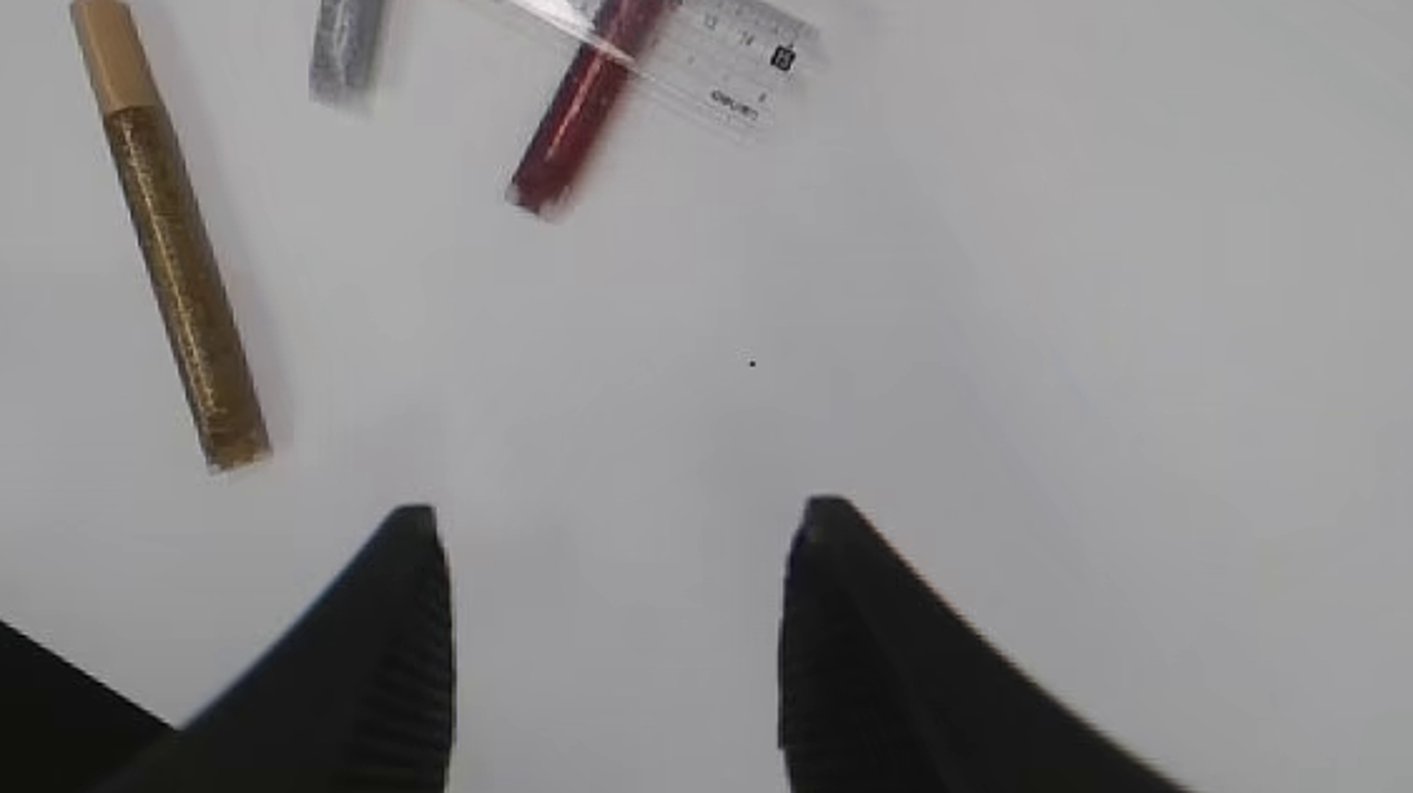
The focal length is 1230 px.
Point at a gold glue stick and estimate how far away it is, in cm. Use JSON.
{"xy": [159, 199], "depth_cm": 32.3}
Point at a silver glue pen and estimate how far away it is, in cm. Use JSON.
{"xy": [350, 63], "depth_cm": 31.8}
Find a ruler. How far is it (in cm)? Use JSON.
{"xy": [724, 56], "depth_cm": 30.1}
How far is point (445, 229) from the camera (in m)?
0.33
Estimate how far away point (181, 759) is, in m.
0.08
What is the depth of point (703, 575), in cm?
31.5
